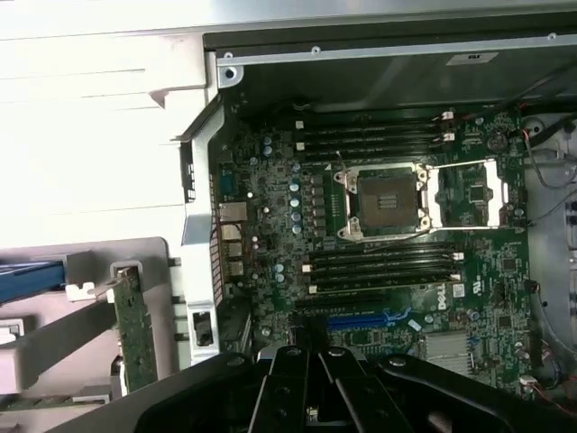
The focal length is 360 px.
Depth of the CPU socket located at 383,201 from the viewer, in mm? 349 mm
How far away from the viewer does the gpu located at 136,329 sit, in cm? 31.2 cm
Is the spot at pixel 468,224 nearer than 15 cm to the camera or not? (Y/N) N
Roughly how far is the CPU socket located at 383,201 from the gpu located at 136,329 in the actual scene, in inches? 10.2 in
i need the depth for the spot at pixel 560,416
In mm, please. 77 mm
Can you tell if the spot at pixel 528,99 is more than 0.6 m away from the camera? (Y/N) N
